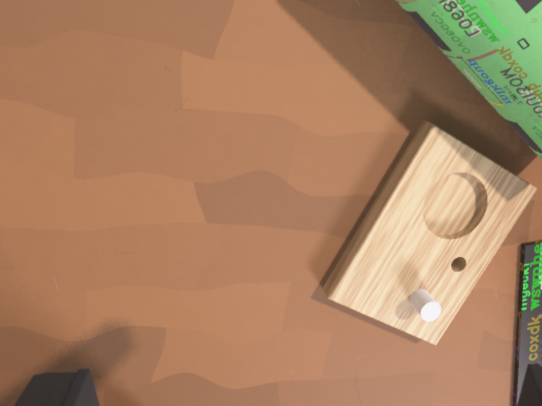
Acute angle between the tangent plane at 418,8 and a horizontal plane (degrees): 80
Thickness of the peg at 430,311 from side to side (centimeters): 0.9
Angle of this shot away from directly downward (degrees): 21
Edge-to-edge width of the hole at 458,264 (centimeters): 0.7
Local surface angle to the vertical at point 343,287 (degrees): 90
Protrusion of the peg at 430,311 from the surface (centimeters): 1.1
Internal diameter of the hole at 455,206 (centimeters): 2.8
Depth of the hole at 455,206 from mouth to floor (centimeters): 0.5
